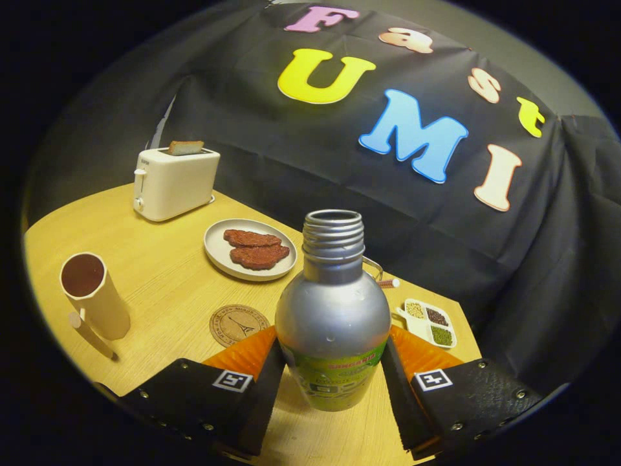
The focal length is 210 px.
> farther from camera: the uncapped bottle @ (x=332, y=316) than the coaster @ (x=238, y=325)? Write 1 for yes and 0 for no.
0
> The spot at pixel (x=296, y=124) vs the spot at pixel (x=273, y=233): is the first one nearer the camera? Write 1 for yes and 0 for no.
0
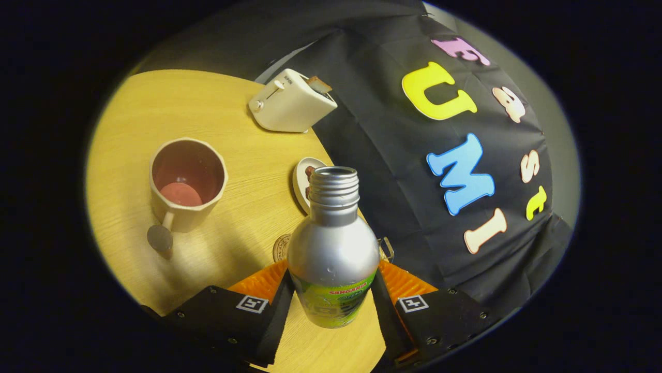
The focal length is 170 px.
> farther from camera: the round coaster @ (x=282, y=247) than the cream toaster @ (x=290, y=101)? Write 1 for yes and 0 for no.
0
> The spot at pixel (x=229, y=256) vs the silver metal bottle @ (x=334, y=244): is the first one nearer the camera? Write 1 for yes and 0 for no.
0
